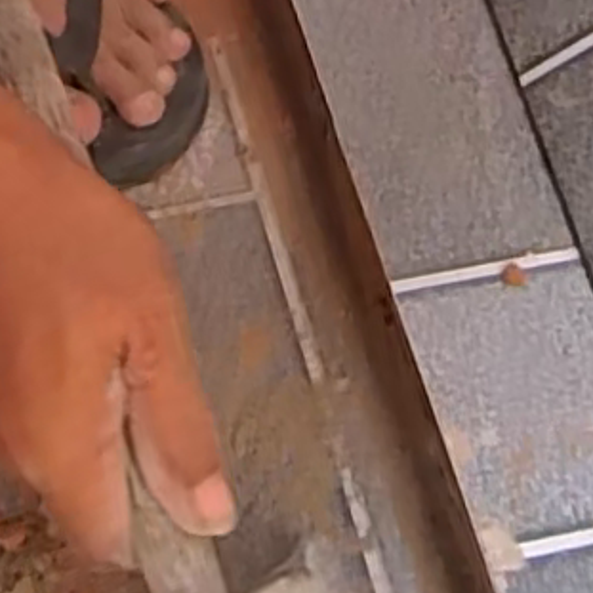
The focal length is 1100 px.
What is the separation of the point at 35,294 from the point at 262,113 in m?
0.259

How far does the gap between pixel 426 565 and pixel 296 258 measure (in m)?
0.143

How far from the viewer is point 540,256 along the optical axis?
1.382ft

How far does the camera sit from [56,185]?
1.029 ft

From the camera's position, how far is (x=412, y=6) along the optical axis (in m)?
0.476

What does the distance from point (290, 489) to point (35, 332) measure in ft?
0.581

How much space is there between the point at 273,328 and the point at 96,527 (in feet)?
0.574

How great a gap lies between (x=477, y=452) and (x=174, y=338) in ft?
0.401

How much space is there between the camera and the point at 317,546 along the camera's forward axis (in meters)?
0.404

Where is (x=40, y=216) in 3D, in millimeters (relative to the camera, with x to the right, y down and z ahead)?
(-73, -23, 308)

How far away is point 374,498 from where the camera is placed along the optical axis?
45.8 cm

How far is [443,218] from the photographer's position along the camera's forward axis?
426 mm

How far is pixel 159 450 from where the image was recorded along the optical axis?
33.1 cm

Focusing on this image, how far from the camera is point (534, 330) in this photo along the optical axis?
41.0cm

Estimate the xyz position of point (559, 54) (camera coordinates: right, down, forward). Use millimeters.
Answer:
(104, -97, 443)

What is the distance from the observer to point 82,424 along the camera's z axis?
1.038ft

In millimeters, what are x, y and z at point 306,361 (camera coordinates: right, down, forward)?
(3, 27, 484)
